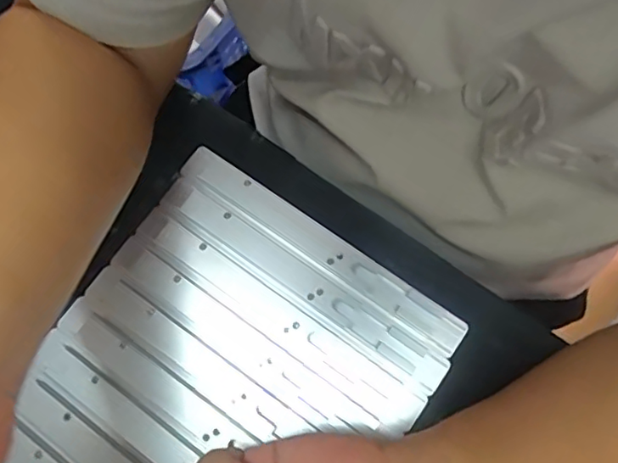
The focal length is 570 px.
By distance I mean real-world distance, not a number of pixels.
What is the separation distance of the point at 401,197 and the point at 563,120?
129 millimetres

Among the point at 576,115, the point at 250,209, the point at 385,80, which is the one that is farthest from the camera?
the point at 250,209

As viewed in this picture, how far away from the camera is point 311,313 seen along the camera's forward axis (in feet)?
1.161

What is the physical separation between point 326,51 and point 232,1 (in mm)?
62

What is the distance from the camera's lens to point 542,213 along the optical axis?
34.6 centimetres

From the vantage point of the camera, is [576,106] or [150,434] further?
[150,434]

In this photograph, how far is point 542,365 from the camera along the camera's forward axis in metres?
0.323

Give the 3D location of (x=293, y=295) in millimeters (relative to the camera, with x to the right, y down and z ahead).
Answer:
(-10, 40, 357)

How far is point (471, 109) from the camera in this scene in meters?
0.332

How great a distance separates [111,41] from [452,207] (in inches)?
9.04

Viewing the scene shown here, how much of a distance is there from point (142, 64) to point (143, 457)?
0.248 metres

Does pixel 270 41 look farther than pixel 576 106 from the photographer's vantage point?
Yes

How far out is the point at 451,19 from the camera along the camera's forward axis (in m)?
0.262

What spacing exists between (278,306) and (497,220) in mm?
148

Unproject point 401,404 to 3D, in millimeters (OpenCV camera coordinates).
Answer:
(57, 106, 348)

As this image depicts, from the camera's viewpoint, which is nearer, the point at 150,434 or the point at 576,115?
the point at 576,115

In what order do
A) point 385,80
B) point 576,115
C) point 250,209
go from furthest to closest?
1. point 250,209
2. point 385,80
3. point 576,115

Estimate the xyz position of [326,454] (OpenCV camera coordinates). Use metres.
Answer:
(0.009, 0.113, 0.287)

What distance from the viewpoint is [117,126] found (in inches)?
12.43

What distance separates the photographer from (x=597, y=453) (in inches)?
10.39

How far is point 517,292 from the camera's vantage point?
1.575 ft

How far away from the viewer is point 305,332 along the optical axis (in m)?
0.350

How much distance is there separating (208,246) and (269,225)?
0.042 metres
